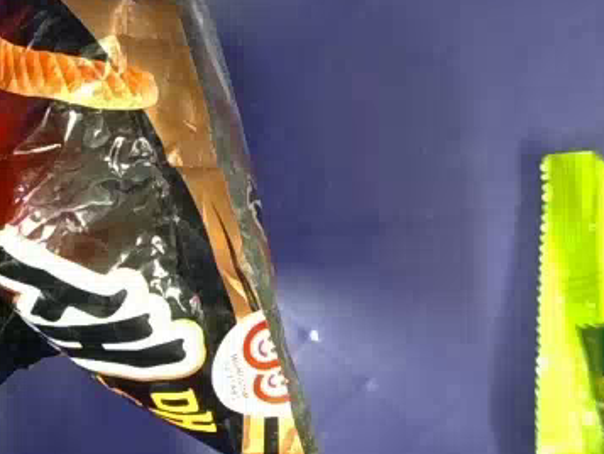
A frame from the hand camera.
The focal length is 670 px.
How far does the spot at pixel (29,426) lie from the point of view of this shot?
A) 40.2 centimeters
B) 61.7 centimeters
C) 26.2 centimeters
C

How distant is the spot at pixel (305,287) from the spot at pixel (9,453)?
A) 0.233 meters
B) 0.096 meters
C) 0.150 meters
C

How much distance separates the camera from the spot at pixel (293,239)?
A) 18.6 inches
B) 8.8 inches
B

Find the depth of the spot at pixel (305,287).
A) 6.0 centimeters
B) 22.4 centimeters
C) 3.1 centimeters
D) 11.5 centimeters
B

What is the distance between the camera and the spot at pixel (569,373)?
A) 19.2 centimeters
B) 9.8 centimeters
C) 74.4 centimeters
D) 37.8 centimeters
A

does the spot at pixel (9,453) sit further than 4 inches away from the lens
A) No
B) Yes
B

